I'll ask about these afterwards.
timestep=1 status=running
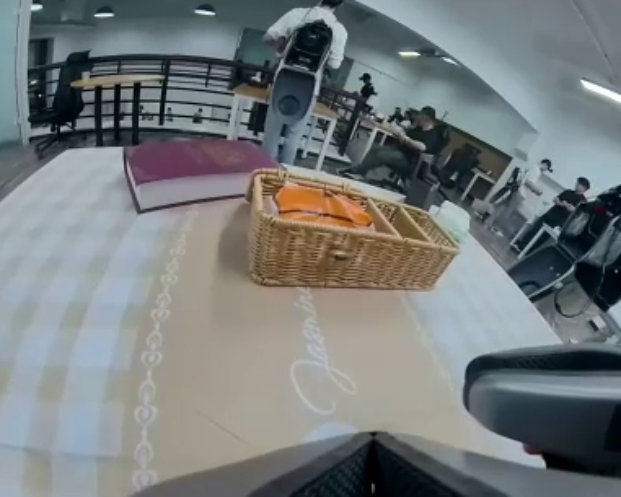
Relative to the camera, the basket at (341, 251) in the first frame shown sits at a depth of 29 cm.
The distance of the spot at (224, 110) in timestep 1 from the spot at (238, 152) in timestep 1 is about 364 cm.
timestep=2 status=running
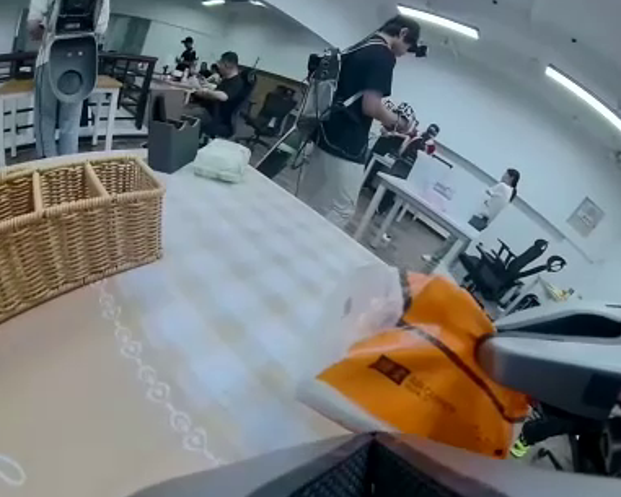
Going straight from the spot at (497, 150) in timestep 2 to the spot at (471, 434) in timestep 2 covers 445 cm.
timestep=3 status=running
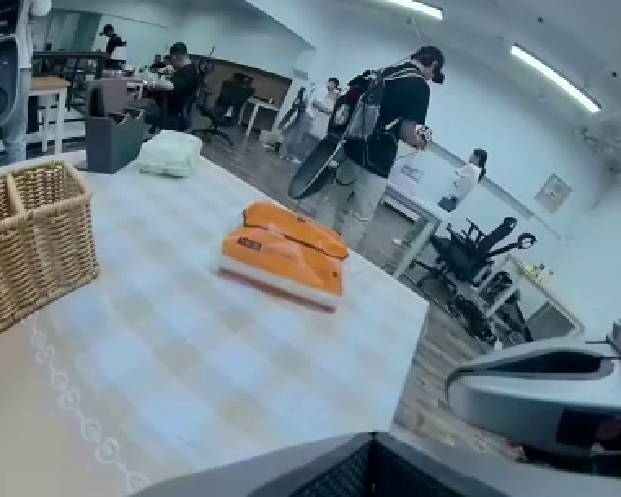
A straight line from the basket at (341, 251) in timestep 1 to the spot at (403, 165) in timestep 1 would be 304 cm long.
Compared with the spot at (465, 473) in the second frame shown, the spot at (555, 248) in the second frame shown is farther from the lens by 262 cm.
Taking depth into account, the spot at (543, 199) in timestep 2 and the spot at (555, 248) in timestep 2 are 79 cm apart.
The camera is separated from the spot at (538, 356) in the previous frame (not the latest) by 7 cm.
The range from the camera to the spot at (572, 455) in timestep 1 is 4 cm.
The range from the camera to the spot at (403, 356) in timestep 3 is 28 cm.
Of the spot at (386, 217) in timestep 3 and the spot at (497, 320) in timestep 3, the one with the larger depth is the spot at (386, 217) in timestep 3.
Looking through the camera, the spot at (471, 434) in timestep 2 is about 9 cm away.
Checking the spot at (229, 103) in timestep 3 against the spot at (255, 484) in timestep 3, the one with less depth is the spot at (255, 484) in timestep 3.
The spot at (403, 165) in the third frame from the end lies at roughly 294 cm from the camera.
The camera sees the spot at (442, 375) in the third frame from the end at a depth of 24 cm.
